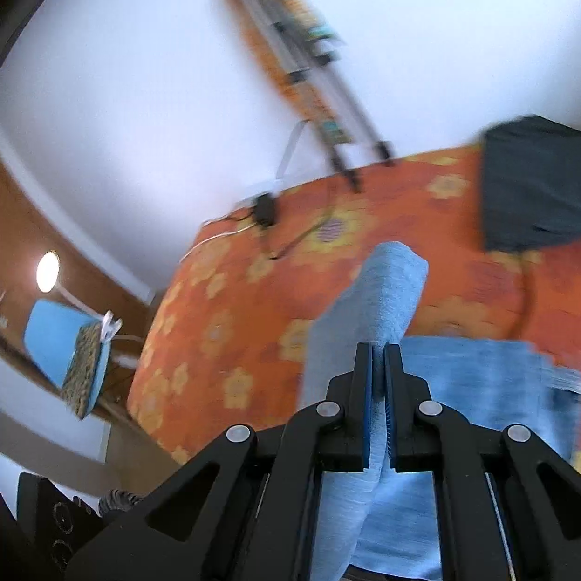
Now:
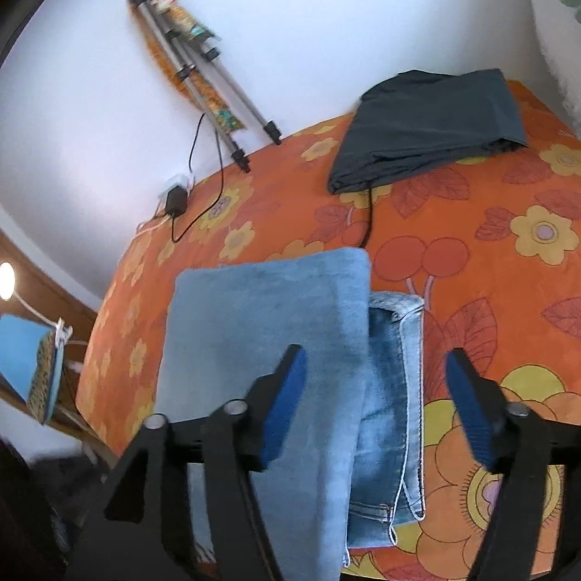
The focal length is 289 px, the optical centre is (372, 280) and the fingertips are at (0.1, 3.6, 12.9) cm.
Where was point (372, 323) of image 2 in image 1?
[558, 399]
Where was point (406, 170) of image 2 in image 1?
[555, 240]
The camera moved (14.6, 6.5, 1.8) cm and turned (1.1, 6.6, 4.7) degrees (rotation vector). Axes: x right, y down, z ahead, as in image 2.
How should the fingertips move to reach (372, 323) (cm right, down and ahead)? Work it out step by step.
Match in image 1: (558, 399)
Lens distortion: too large to triangulate
Depth ≈ 19.2 cm
Right of the camera = (x - centre x) · depth / focal length = (372 - 372) · 19.2 / 289 = 0.0 cm
Down from the camera = (y - centre y) · depth / focal length = (323 - 280) · 19.2 / 289 = 2.9 cm
From the fingertips = (right, down, depth) - fingertips = (0.0, 2.9, 19.2) - (0.1, 3.6, 12.9) = (-0.1, -0.7, 6.3) cm
If I closed now, would that point be between the fingertips? no
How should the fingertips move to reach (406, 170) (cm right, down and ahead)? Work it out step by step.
Match in image 1: (555, 240)
Lens distortion: too large to triangulate
Depth ≈ 30.9 cm
Right of the camera ≈ 3.9 cm
Down from the camera ≈ -12.5 cm
From the fingertips = (right, down, depth) - fingertips = (3.9, -12.5, 30.9) - (0.1, 3.6, 12.9) = (3.8, -16.1, 18.0) cm
If I closed now, would that point be between the fingertips? no
